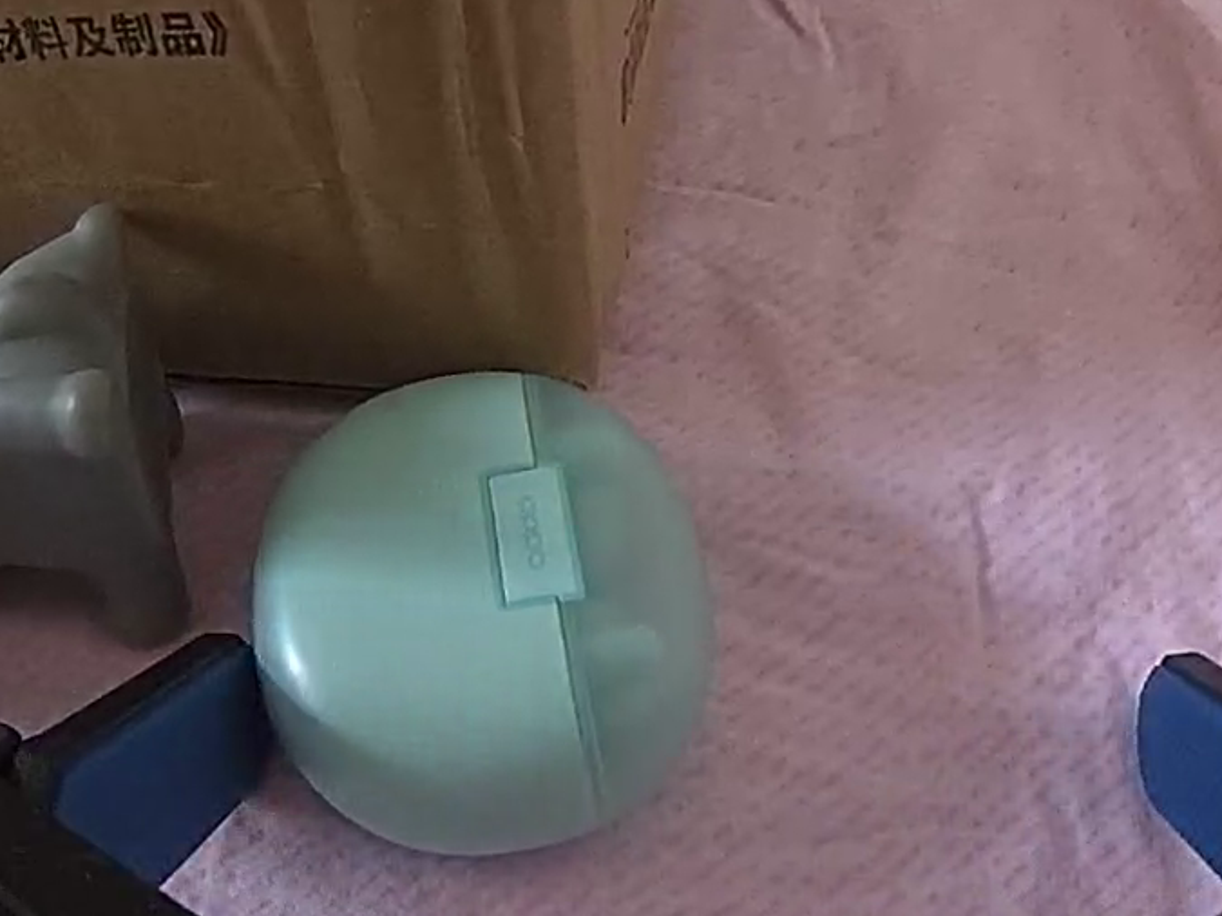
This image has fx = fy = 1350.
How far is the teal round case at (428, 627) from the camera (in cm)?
12.7
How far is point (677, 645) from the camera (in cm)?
12.1
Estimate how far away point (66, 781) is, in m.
0.091
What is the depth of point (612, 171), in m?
0.173
